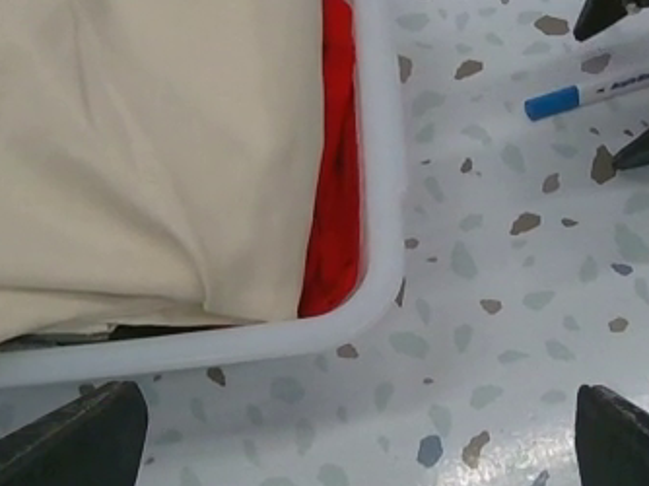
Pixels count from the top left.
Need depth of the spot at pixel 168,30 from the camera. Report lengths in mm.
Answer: 313
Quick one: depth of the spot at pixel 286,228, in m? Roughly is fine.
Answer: 0.30
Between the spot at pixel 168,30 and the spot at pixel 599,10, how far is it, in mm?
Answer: 238
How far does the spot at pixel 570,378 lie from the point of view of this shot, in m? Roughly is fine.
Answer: 0.37
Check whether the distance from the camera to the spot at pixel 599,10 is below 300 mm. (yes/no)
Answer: no
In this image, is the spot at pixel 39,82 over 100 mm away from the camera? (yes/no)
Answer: yes
